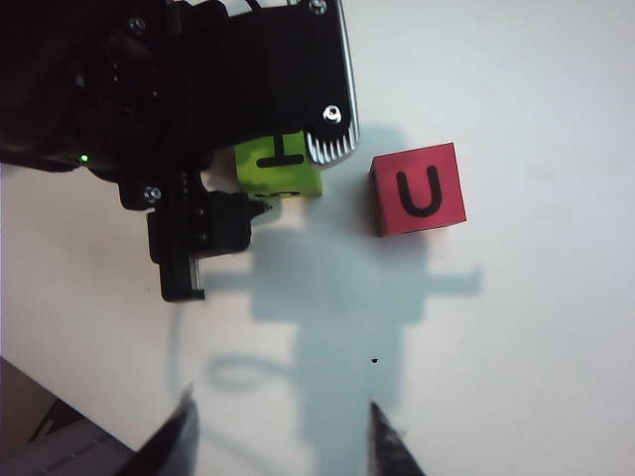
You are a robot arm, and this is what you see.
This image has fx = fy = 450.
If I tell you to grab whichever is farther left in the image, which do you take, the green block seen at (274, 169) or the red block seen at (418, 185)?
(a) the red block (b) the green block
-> b
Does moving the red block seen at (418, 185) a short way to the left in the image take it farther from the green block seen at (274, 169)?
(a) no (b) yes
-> a
